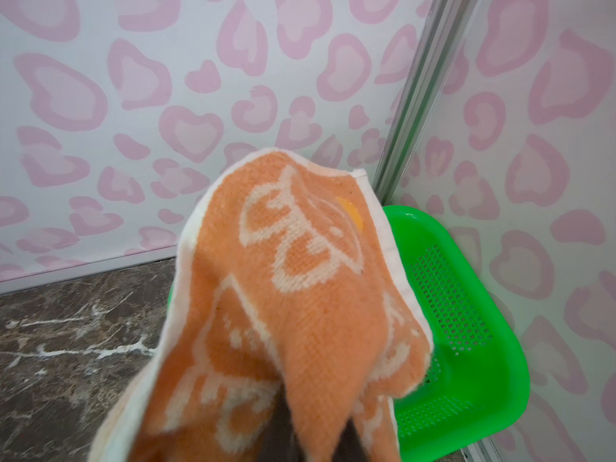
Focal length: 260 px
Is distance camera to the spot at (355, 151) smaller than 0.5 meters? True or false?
true
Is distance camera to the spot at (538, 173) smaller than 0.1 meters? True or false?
false
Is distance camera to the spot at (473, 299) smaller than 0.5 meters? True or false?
true
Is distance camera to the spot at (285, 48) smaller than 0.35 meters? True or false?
true
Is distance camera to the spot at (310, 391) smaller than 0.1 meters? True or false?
true
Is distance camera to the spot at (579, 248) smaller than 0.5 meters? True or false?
true
